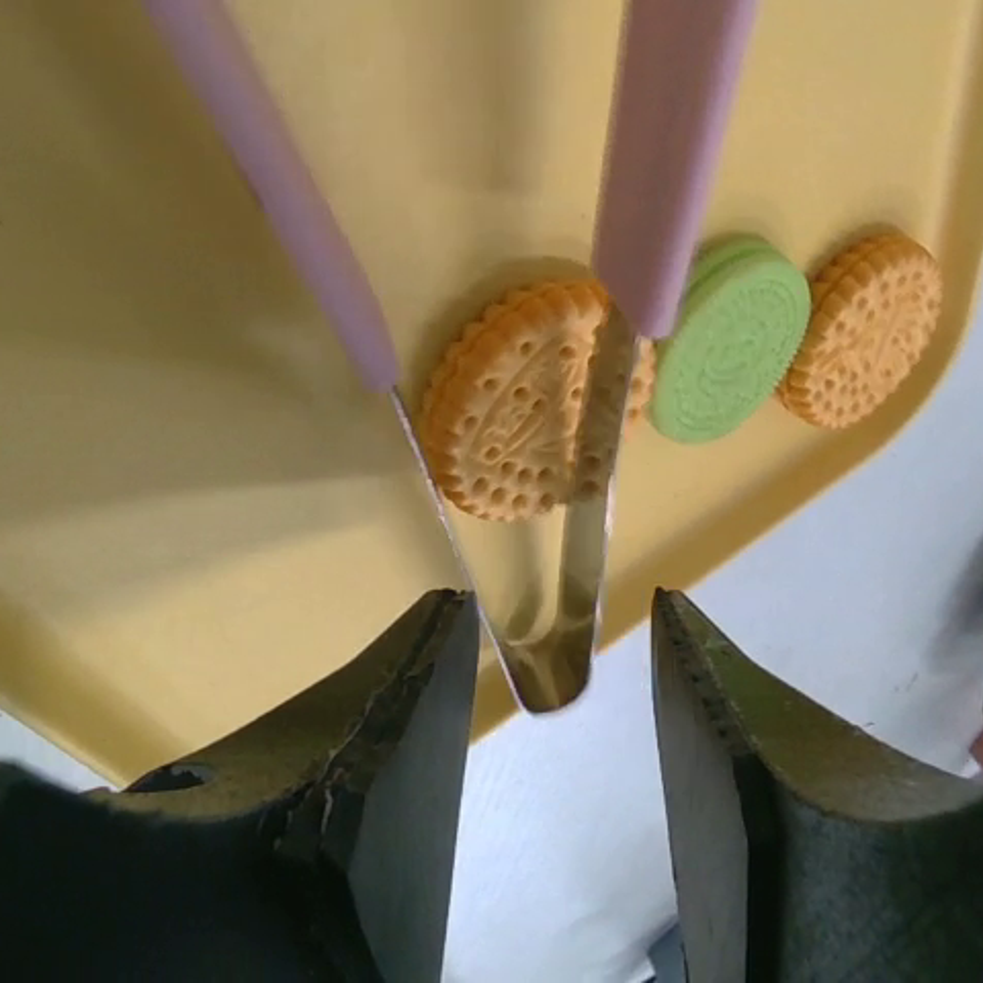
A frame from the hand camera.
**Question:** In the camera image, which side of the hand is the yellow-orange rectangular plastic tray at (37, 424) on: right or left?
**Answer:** Left

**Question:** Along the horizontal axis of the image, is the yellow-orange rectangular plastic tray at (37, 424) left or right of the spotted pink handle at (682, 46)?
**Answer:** Left

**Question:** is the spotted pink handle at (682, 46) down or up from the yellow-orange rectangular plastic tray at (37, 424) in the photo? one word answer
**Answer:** Up

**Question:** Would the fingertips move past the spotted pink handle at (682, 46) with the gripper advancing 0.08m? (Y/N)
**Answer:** Y

